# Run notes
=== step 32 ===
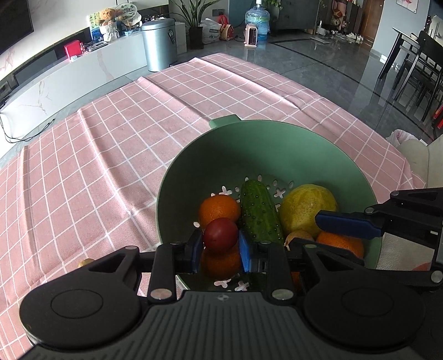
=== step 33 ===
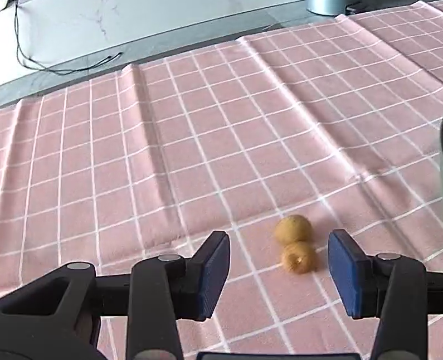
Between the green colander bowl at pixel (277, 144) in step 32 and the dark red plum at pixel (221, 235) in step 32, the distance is 13 centimetres.
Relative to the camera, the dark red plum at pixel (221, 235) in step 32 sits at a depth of 15 centimetres.
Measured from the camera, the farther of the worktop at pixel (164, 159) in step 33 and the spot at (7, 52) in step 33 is the spot at (7, 52) in step 33.
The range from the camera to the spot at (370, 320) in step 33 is 26 centimetres.
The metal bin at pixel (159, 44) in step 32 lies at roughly 118 centimetres from the camera.
